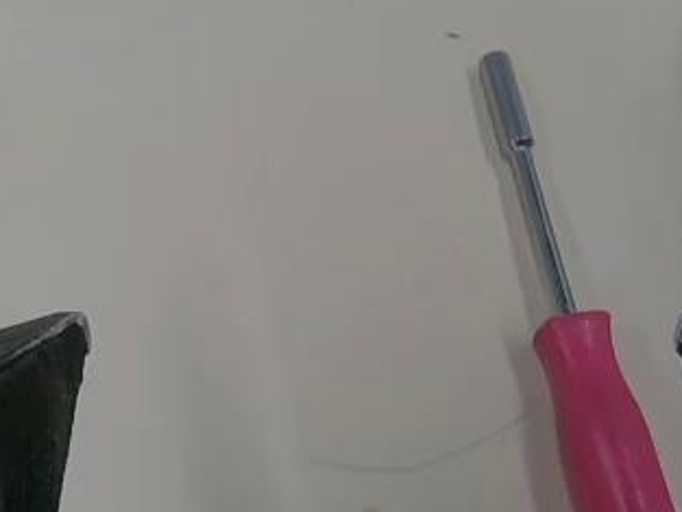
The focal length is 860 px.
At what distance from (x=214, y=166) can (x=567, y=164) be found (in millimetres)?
105

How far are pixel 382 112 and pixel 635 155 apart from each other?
0.250ft

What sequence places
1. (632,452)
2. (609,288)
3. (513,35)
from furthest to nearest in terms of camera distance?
(513,35), (609,288), (632,452)

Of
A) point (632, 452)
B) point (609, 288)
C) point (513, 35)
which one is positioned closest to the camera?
point (632, 452)

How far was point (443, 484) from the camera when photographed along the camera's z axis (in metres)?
0.219

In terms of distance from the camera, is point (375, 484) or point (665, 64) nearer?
point (375, 484)

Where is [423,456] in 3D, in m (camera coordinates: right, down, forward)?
(0.021, 0.052, 0.222)

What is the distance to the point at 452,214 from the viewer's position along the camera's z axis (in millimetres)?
248

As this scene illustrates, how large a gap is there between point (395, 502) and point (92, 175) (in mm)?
128

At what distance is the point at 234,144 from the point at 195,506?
10.5cm

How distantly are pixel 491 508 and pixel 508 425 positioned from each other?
0.022m

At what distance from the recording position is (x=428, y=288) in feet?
0.786

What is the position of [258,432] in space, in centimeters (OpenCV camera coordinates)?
(-2.2, 4.6, 22.4)

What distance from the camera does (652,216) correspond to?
250 mm

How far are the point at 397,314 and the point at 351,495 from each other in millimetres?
50

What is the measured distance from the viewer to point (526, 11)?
27.8 cm

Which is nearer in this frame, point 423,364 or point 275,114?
point 423,364

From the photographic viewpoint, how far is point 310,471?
0.220 m

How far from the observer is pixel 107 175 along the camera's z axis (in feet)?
0.829

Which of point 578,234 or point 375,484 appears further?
point 578,234

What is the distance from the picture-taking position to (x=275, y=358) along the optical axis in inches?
9.11

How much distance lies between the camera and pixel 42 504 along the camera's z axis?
8.4cm

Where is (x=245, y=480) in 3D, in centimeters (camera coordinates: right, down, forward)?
(-2.5, 5.8, 21.9)
